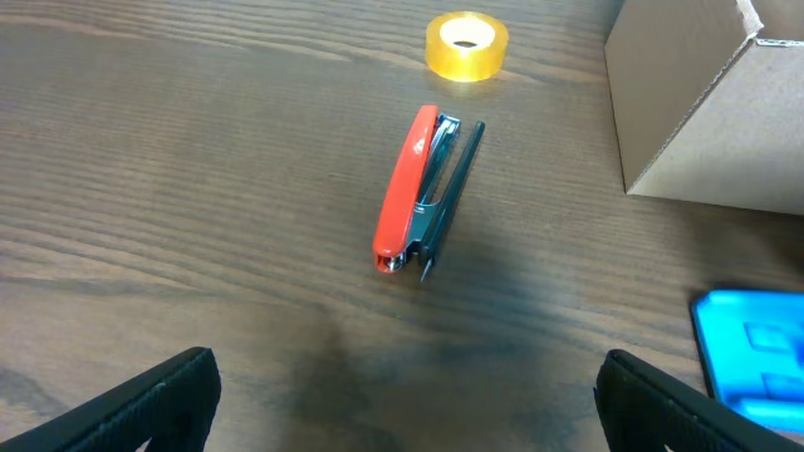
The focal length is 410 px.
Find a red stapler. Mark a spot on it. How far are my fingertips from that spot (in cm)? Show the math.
Where the fingertips would meet: at (401, 371), depth ~ 9.5 cm
Red stapler: at (415, 224), depth ~ 19.6 cm
Forward = object depth - fingertip depth = 19.6 - 9.5 = 10.1 cm
Right of the fingertips ~ 0.5 cm
Down from the fingertips ~ -3.5 cm
Straight-line distance = sqrt(forward**2 + right**2 + down**2) = sqrt(10.1**2 + 0.5**2 + (-3.5)**2) = 10.7 cm
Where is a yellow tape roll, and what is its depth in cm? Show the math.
Position in the image: (467, 35)
Opposite edges: (426, 46), (505, 46)
Apparent size = 505 - 426 = 79 px
Physical size ~ 5.2 cm
Distance = focal length * physical size / apparent size = 410 * 5.2 / 79 = 27.0 cm
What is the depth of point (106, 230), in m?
0.21
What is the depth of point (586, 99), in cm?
26.7
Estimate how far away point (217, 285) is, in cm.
19.9
